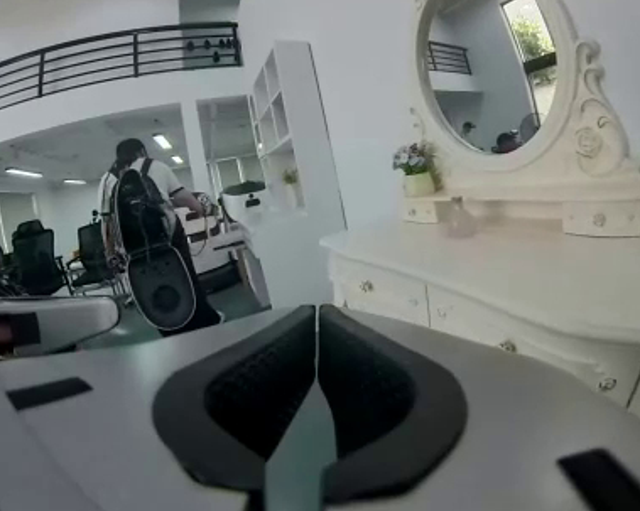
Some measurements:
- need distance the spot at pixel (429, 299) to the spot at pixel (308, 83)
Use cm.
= 143.6
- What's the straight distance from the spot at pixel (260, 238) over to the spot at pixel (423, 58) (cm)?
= 118.0
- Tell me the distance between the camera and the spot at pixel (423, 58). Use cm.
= 65.5
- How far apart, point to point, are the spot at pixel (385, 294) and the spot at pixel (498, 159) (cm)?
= 49.2
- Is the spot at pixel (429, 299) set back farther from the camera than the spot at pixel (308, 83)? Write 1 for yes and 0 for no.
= 0
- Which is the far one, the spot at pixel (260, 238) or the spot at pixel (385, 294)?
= spot at pixel (260, 238)
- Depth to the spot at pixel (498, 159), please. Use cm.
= 59.3
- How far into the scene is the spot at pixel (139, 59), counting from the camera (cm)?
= 244.3
